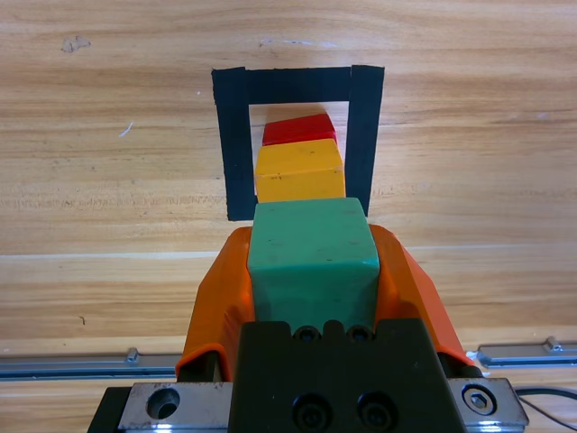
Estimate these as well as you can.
From the camera, how far is the spot at pixel (x=96, y=144) in millimeters? No need to be exact.
230

From the camera, how far is the spot at pixel (x=91, y=393) in millimeters? No need to be exact.
357

From the camera, how far is the spot at pixel (x=151, y=386) in millimeters? No need to be exact.
78

From the camera, how far is the spot at pixel (x=327, y=228) in millimeters? No need to be exact.
120

